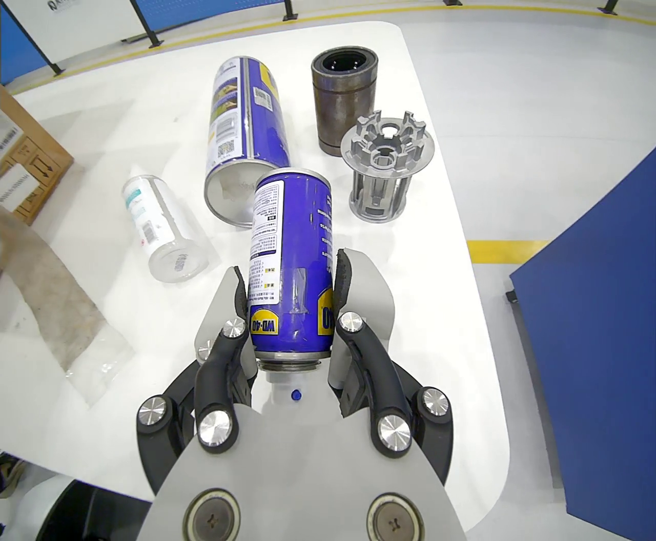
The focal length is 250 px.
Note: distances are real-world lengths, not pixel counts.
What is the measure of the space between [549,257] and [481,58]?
1.593 metres

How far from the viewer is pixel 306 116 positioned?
27.8 centimetres

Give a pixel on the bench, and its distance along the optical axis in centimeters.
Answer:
[440, 276], 17.1 centimeters

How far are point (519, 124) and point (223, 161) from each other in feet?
5.355

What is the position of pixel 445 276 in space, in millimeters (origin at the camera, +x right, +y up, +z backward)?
(95, -8, -170)

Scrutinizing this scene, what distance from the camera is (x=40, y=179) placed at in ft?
0.890

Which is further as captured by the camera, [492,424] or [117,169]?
[117,169]

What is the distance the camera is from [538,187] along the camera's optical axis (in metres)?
0.989

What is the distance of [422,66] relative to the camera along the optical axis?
144.4 centimetres

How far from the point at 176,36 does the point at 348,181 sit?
3.148 metres

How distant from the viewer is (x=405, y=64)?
303mm

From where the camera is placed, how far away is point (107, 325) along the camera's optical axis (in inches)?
7.43

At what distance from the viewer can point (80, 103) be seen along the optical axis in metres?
0.380

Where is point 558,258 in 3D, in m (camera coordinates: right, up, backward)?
(0.627, 0.017, -0.571)

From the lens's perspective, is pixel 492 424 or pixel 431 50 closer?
pixel 492 424

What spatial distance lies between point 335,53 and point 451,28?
7.802ft

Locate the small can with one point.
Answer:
[289,245]

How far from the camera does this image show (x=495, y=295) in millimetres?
815

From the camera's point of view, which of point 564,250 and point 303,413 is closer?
point 303,413
